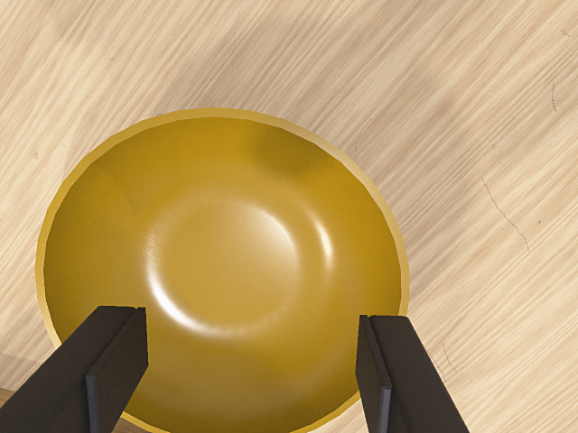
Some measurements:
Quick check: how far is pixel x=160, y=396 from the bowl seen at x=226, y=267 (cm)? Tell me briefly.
Just about 6.0 cm.
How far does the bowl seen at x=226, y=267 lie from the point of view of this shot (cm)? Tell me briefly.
Estimated at 19.5 cm.
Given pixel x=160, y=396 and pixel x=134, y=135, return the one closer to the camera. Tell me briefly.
Pixel x=134, y=135 sits closer.
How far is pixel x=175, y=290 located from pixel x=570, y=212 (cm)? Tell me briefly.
roughly 17.2 cm
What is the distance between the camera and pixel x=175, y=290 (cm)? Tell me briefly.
Looks like 19.8 cm.
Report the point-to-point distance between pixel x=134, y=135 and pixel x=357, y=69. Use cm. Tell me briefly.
About 8.7 cm.
